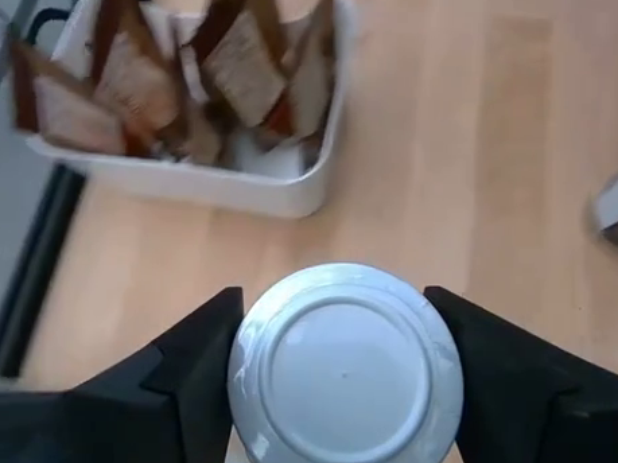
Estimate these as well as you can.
[request] Length of the straight line joining the surface at column 439, row 102 and the surface at column 230, row 248 in cm?
[reply] 19.3 cm
[request] How far away does the white-topped spice jar at column 345, row 368 sit from the point where this was shot in cm?
[reply] 8.3 cm
[request] Depth ordering question: the surface at column 62, row 355 in front of the round white lid at column 251, row 374 relative to the camera?
[reply] no
[request] The surface at column 547, row 364 or the surface at column 230, row 248: which one is farther away from the camera?
[reply] the surface at column 230, row 248
